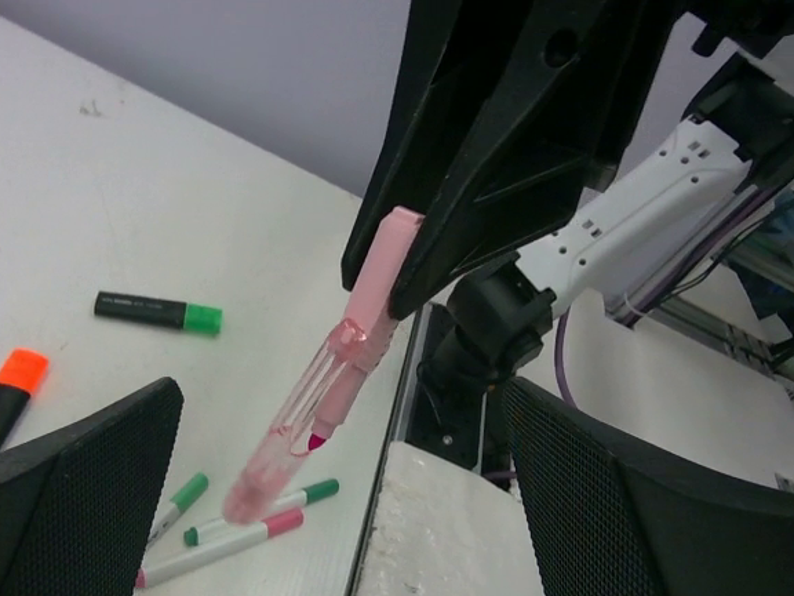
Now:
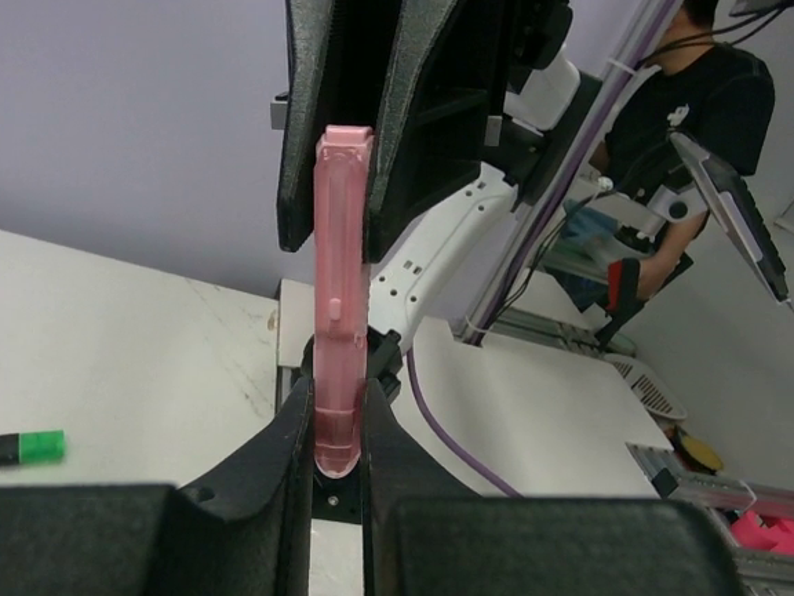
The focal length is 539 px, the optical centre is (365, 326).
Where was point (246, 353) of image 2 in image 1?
hidden
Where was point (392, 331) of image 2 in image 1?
[548, 290]
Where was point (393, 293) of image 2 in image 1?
[562, 250]
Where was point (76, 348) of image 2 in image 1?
[244, 238]
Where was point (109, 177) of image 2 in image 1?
[301, 81]
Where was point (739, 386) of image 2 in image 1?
out of view
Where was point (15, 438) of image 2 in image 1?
[183, 306]
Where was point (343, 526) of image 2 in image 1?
[452, 467]
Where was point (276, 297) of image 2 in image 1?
hidden
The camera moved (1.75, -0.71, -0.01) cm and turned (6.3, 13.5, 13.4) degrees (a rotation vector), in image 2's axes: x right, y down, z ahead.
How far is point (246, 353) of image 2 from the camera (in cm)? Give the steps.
In image 1: hidden, so can't triangulate
Estimated depth ≈ 63.4 cm
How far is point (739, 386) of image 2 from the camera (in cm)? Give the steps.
In image 1: out of view, so can't triangulate
Estimated depth ≈ 224.5 cm
